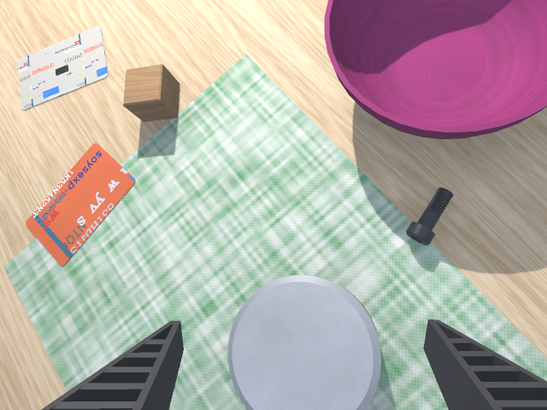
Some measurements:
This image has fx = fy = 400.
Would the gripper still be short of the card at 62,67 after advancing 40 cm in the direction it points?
No

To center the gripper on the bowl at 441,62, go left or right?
right

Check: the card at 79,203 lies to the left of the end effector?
Yes

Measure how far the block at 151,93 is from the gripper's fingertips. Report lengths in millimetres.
212

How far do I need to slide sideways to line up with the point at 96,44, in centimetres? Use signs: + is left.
+16.5

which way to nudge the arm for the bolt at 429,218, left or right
right

